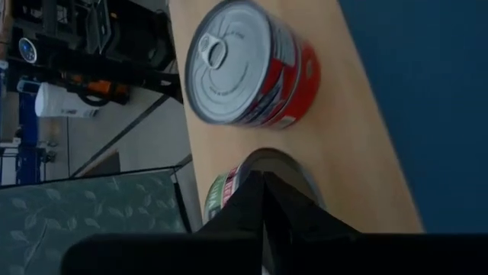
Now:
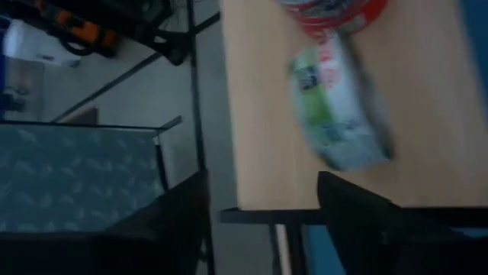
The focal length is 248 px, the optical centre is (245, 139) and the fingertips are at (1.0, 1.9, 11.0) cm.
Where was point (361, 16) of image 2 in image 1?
[288, 116]
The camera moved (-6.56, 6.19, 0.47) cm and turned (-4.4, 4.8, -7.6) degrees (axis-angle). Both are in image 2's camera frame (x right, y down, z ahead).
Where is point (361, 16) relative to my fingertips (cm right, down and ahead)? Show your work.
Match in image 1: (288, 116)
Lens distortion: small
With the camera's turn undone = (288, 116) rotated by (4.4, -4.8, 7.6) degrees = (271, 102)
Disparity in x = 271 - 361 = -90 px
Pixels from centre = 271 - 245 = 26 px
Depth = (focal length * move right - pixels from centre * move ahead) / disparity = (248 * (-6.56) - 26 * 0.47) / (-90) = (-1626.88 - 12.22) / (-90) = -1639.1 / (-90) = 18.2 cm
Right of the camera ≈ 8.7 cm
Down from the camera ≈ -9.2 cm
Offset = (right, down, depth) - fingertips = (8.7, -9.2, 18.2) - (1.0, 1.9, 11.0) = (7.7, -11.1, 7.2) cm
Is that point where the fingertips would close? no
